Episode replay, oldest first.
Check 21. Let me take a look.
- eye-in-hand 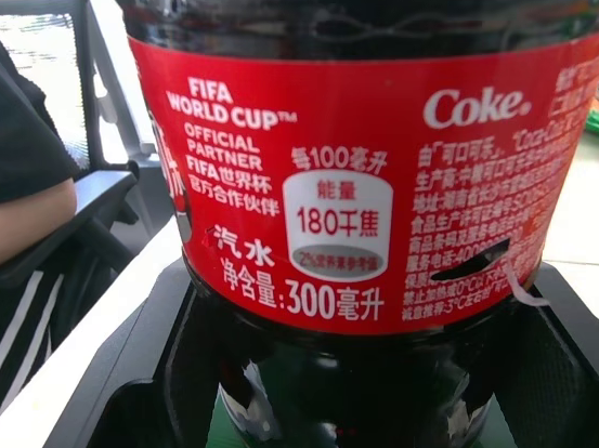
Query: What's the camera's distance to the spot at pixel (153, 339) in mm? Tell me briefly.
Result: Looks like 62 mm.
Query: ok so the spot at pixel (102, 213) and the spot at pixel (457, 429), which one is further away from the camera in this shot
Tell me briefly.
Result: The spot at pixel (102, 213) is more distant.
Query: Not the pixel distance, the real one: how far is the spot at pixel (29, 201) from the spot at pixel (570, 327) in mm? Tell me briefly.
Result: Best guess: 510 mm.
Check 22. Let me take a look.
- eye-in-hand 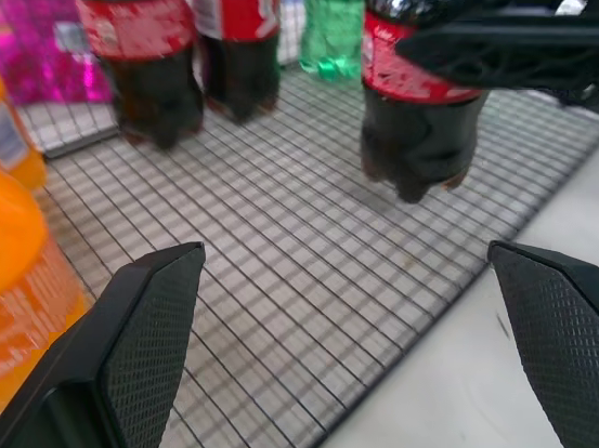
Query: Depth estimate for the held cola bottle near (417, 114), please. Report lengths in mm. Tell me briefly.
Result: Looks like 183 mm.
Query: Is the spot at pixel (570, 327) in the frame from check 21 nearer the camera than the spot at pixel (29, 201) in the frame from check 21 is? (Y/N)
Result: Y
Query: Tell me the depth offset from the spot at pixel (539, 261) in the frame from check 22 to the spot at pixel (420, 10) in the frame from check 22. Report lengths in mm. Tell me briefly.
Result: The gap is 71 mm.
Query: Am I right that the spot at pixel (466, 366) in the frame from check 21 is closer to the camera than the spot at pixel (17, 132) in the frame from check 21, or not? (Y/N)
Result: Y
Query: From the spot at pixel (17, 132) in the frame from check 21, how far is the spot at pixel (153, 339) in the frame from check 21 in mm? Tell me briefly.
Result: Looks like 455 mm.
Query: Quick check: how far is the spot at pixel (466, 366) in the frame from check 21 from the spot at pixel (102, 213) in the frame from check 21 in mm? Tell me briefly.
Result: roughly 624 mm
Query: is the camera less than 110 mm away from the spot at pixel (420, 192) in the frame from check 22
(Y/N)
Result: N
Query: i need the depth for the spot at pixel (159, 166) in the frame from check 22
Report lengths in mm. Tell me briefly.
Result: Roughly 290 mm from the viewpoint.
